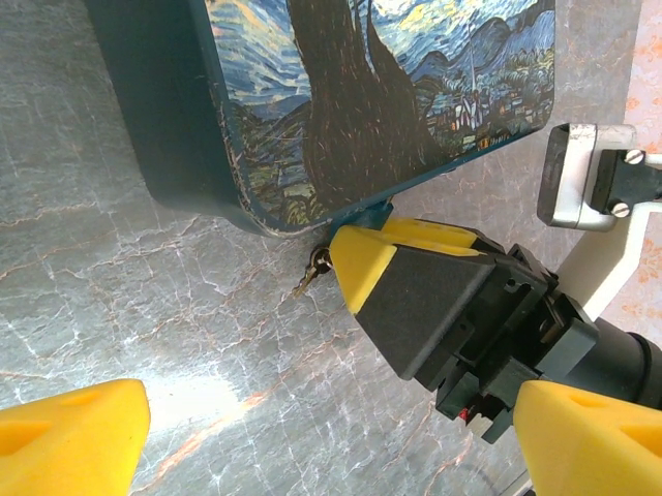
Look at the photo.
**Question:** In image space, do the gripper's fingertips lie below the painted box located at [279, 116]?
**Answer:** Yes.

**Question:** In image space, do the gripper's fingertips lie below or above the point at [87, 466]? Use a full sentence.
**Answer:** The gripper's fingertips appear above the point at [87, 466] in the picture.

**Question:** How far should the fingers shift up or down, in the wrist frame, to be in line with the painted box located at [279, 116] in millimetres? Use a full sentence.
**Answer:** The TCP, moving up or down in the tool frame to center on the painted box, needs to go 59 mm up.

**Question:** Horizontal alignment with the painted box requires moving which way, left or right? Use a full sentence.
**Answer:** To bring the tool in line with the painted box, nudge it left.

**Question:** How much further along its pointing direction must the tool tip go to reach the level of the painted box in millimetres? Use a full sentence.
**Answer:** The painted box lies ahead of the gripper tips, along the gripper axis, by 28 mm.

